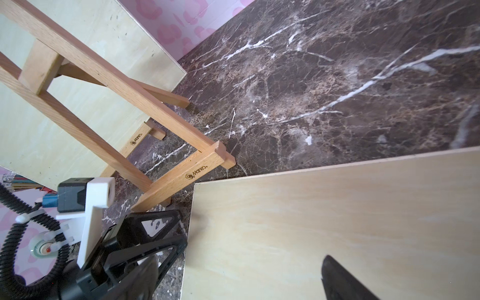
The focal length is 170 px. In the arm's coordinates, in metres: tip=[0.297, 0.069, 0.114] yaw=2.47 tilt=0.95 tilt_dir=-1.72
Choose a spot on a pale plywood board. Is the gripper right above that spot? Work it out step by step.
Pale plywood board: at (389, 215)
Spot straight below the gripper: (296, 230)
Error right in the picture ≈ 0.078 m
Error up in the picture ≈ 0.016 m
Picture right, in the arm's axes = (cos(yaw), sin(yaw)) = (cos(2.47), sin(2.47)) = (-0.783, 0.622)
Picture up, in the arm's axes = (-sin(yaw), cos(yaw)) = (-0.622, -0.783)
Move = error right × picture right + error up × picture up = 0.078 × (-0.783, 0.622) + 0.016 × (-0.622, -0.783) = (-0.071, 0.036) m
New position = tip + move = (0.297, 0.069) + (-0.071, 0.036) = (0.226, 0.105) m
Length of the move = √((-0.071)² + 0.036²) = 0.080 m
Lined up (within 0.02 m)? 0.080 ≥ 0.02, so no
